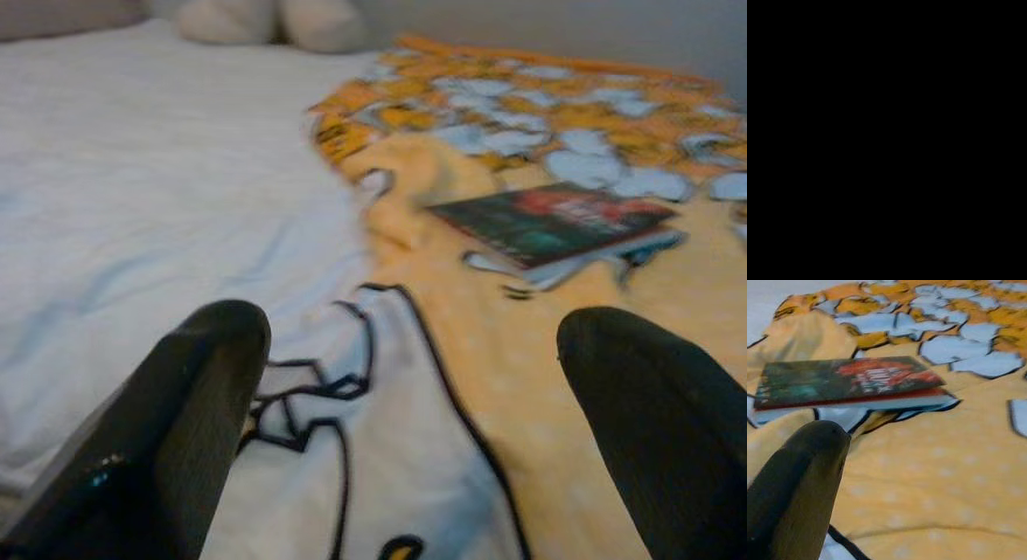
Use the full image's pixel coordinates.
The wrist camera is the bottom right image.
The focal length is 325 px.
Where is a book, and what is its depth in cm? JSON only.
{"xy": [844, 382], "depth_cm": 36.0}
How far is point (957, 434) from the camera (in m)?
0.33
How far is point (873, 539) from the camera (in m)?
0.22
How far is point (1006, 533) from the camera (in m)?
0.23
